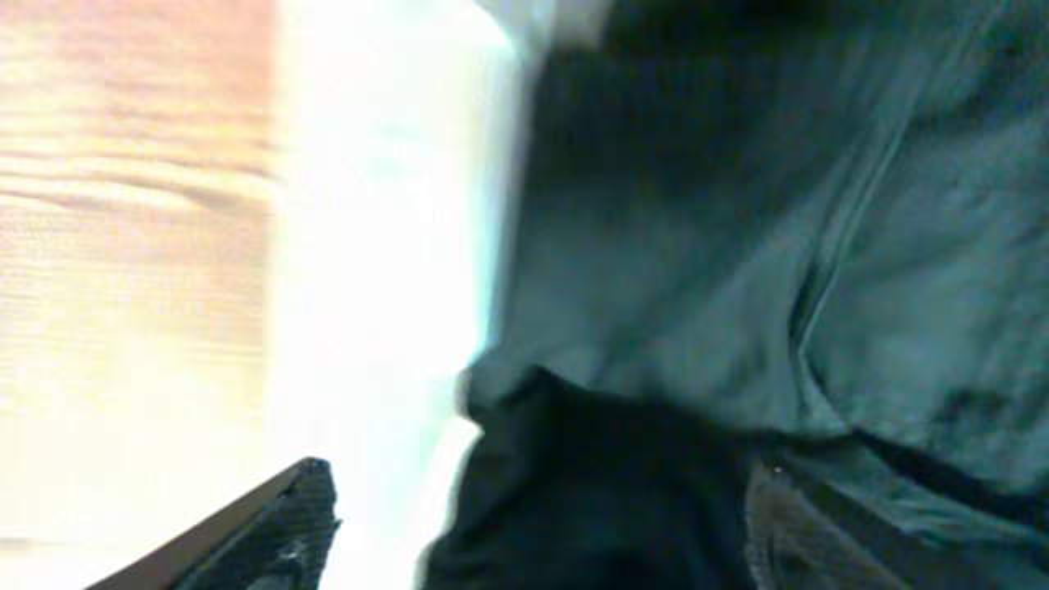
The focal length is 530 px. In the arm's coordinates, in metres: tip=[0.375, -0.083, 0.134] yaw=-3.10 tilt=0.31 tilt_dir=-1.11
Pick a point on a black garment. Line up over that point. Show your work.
Black garment: at (781, 253)
Spot straight below the gripper: (568, 318)
Error right in the picture ≈ 0.087 m
Error up in the picture ≈ 0.031 m
Picture right, in the arm's axes = (cos(yaw), sin(yaw)) = (cos(-3.10), sin(-3.10)) = (-0.999, -0.042)
Picture up, in the arm's axes = (-sin(yaw), cos(yaw)) = (0.042, -0.999)
Move = error right × picture right + error up × picture up = 0.087 × (-0.999, -0.042) + 0.031 × (0.042, -0.999) = (-0.086, -0.035) m
New position = tip + move = (0.375, -0.083) + (-0.086, -0.035) = (0.289, -0.118) m
Length of the move = √((-0.086)² + (-0.035)²) = 0.093 m
Lined up to begin with (within 0.02 m)? 0.093 ≥ 0.02, so no
